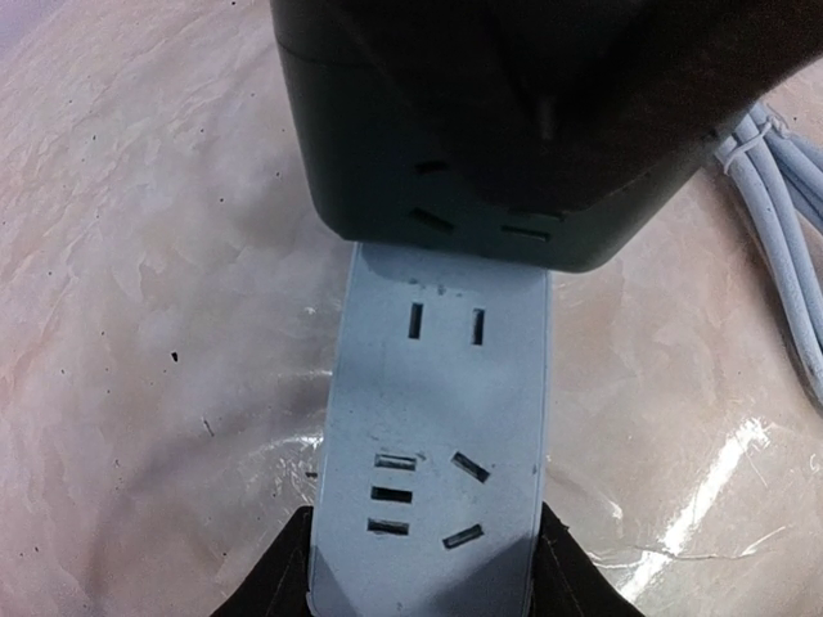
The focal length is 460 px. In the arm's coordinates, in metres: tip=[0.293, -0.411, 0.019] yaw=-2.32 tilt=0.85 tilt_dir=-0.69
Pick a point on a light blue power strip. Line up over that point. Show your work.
Light blue power strip: pixel (427, 510)
Spot straight below the gripper: (418, 534)
Offset right in the picture ≈ 0.003 m
Offset up in the picture ≈ 0.007 m
Picture right, in the arm's axes = (cos(yaw), sin(yaw)) = (cos(-2.32), sin(-2.32)) = (-0.681, -0.732)
Picture up, in the arm's axes = (-sin(yaw), cos(yaw)) = (0.732, -0.681)
Move = offset right × picture right + offset up × picture up = 0.003 × (-0.681, -0.732) + 0.007 × (0.732, -0.681) = (0.003, -0.007) m
New position = tip + move = (0.293, -0.411) + (0.003, -0.007) = (0.296, -0.418) m
Distance to move = √(0.003² + (-0.007)²) = 0.008 m
Lined up before the move (within 0.02 m)? 0.008 < 0.02, so yes
